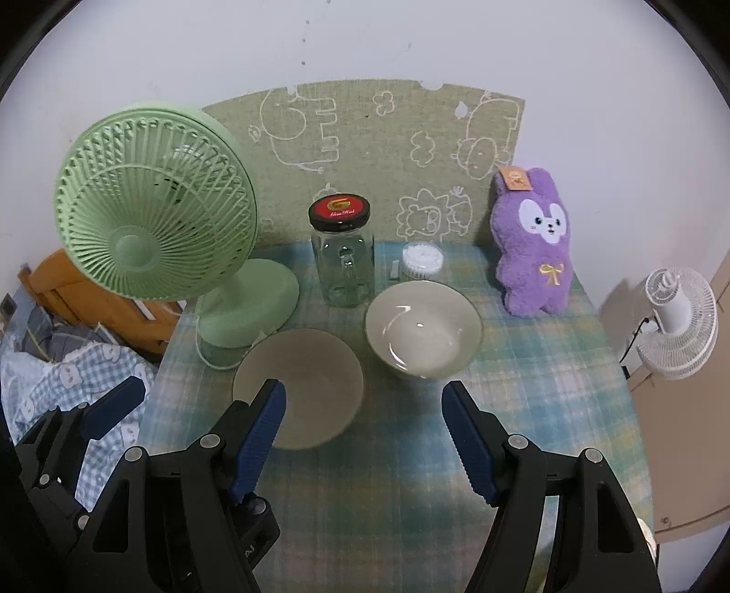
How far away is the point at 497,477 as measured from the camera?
0.206ft

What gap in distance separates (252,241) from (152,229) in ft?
0.325

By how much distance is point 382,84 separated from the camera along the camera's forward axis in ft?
0.894

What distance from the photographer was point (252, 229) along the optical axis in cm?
23.2

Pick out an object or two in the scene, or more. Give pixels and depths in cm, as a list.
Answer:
- plaid table (525, 388): 30.0 cm
- glossy bowl (423, 334): 32.8 cm

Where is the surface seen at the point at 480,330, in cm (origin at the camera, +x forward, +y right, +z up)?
(27.7, 12.3, -1.9)

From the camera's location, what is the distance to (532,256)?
329 millimetres

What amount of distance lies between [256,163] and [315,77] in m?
0.159

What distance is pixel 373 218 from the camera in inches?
17.31

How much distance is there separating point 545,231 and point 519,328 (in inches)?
5.62

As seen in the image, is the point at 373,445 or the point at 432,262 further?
the point at 432,262

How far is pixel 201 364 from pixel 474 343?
34.6cm

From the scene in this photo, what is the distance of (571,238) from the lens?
17.14 inches

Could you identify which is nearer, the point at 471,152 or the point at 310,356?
the point at 310,356

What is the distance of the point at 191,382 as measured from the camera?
1.052ft

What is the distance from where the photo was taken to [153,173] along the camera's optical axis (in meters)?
0.139

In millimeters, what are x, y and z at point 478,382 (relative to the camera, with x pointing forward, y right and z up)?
(311, 138, -84)

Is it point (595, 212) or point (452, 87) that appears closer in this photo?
point (452, 87)
